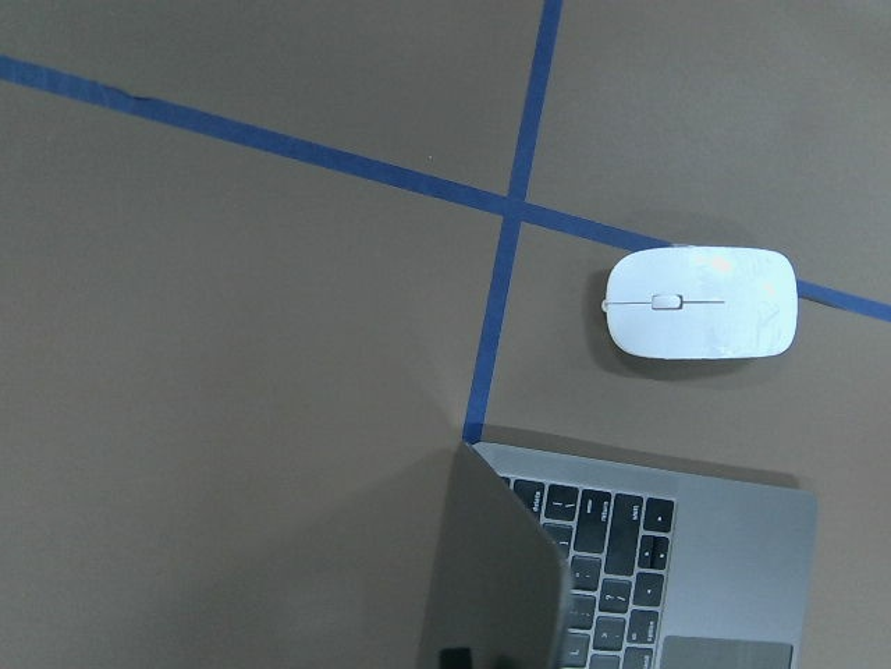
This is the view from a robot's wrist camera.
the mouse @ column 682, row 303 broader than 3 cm Yes.
